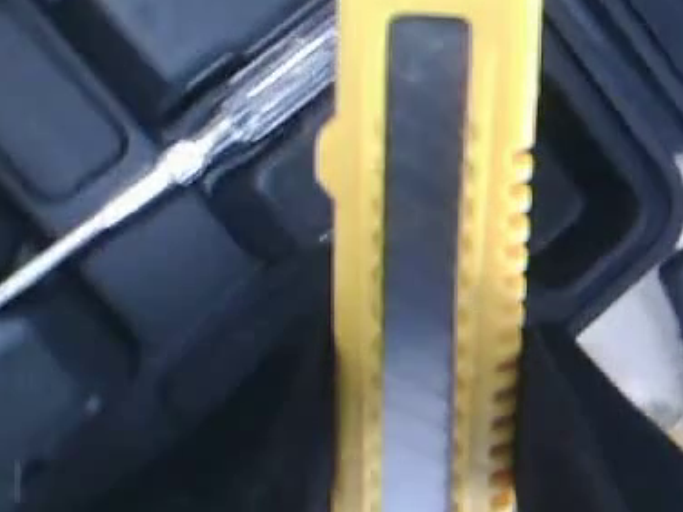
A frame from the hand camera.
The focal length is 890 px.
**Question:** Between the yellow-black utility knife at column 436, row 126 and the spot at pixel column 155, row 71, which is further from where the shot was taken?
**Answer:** spot at pixel column 155, row 71

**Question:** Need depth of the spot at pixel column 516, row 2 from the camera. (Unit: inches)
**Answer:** 3.9

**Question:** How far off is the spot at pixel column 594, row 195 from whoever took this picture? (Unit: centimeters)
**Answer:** 20.4

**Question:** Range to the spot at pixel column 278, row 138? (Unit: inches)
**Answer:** 7.2

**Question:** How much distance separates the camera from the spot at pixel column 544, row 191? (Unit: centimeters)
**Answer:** 20.5

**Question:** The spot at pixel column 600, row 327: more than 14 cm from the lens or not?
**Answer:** Yep

